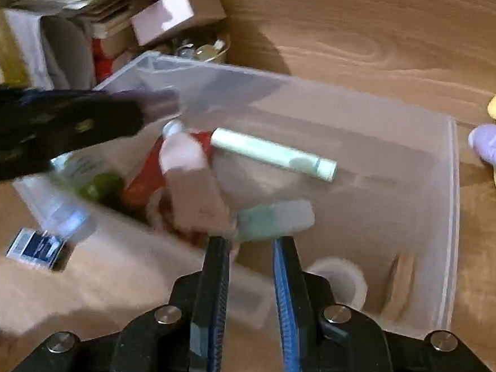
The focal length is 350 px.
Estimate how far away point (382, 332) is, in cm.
7.1
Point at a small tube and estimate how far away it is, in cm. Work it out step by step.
Pixel: (254, 148)
Opposite edges: (212, 135), (335, 172)
Size in pixels = √((335 - 212)² + (172 - 135)²) = 128 px
True size ≈ 10.7 cm
Distance from the camera = focal length × true size / size in pixels = 350 × 10.7 / 128 = 29.3 cm
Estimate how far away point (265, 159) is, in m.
0.28
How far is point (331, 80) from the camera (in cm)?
36.4
